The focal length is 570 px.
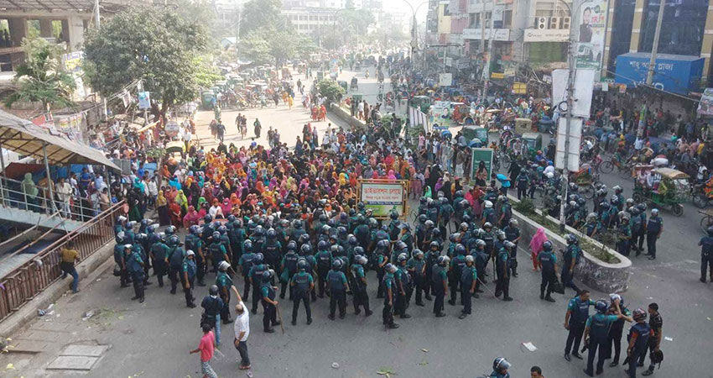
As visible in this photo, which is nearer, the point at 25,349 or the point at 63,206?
the point at 25,349

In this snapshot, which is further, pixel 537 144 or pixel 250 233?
pixel 537 144

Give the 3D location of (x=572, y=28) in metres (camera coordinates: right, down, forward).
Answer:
(5.18, -3.83, 13.71)

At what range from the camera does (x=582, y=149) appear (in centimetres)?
2267

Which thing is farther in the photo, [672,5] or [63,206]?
[672,5]

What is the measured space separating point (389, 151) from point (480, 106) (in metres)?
14.5

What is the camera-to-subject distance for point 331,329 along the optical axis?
10.8 m

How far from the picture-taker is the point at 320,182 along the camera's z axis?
1702 cm

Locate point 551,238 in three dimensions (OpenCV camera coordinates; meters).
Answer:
(4.66, 1.17, 13.66)

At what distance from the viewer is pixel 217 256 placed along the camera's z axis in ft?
40.4

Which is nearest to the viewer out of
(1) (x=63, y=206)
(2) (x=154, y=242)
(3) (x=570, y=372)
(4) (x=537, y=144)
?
(3) (x=570, y=372)

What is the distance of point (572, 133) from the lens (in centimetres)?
1316

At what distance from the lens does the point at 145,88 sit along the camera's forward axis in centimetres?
2847

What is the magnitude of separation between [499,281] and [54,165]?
12767 mm

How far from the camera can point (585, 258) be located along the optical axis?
12.4 meters

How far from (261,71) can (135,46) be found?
4051 cm

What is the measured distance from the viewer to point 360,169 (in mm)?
19172

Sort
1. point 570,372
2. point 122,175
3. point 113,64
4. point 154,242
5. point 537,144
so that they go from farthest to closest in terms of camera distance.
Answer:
point 113,64, point 537,144, point 122,175, point 154,242, point 570,372

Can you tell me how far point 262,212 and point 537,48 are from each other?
3858 centimetres

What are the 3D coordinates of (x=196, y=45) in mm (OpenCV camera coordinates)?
(-8942, -8003, 32000)

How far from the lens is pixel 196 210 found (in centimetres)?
1677

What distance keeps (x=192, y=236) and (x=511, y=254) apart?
6.92 metres

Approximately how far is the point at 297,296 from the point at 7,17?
34060 mm
